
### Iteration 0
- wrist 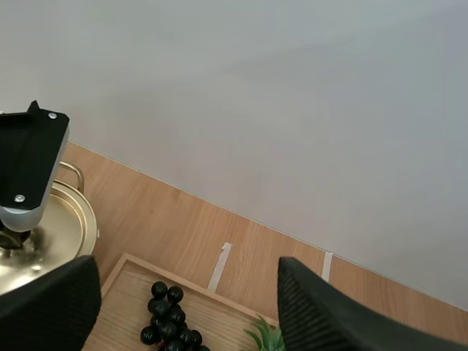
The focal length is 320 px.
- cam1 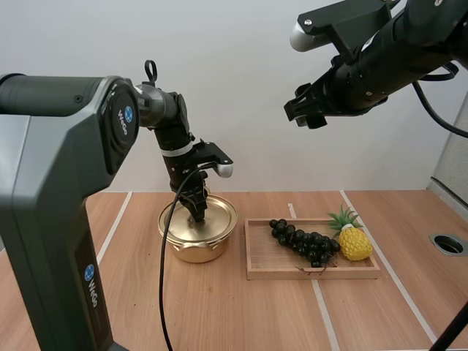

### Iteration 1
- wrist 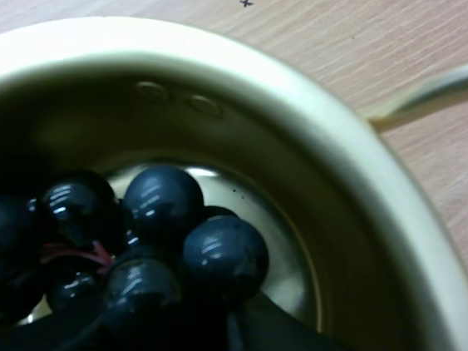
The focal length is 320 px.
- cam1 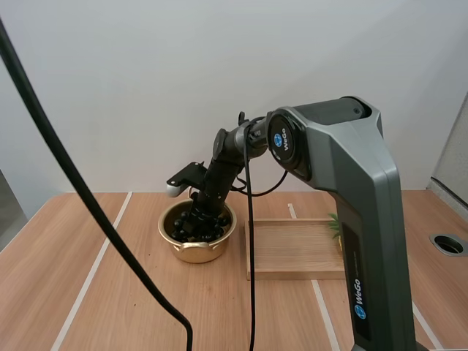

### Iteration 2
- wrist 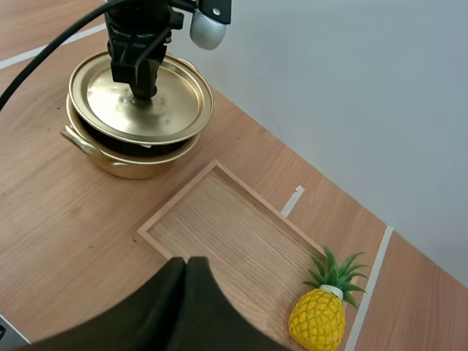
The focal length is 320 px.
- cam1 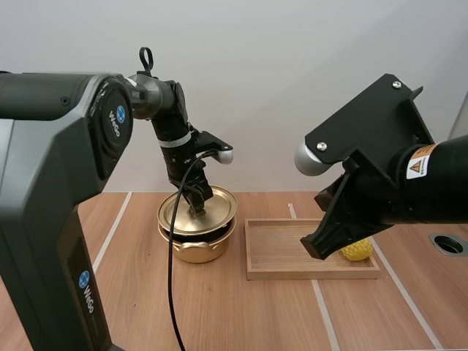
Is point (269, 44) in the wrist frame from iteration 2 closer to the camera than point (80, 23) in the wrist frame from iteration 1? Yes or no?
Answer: no
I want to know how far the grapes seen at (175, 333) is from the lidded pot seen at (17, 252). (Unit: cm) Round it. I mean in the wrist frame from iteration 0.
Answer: 20 cm
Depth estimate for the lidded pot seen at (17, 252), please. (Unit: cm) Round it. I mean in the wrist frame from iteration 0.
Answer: 35 cm
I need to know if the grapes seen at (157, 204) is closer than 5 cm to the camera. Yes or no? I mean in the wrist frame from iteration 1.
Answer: no
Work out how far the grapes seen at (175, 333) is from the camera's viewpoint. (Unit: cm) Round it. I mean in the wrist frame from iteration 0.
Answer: 36 cm
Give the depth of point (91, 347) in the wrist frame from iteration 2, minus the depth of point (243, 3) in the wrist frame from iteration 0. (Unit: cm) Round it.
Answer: -25 cm
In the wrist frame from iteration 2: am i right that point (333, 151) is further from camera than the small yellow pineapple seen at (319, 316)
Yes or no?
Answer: yes
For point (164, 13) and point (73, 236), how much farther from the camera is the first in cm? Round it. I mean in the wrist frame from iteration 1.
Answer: 6 cm
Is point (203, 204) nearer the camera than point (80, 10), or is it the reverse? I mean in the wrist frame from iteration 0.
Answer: point (80, 10)
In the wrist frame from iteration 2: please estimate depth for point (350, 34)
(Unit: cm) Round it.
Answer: 42 cm
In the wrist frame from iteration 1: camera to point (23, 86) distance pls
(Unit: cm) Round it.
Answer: 8 cm
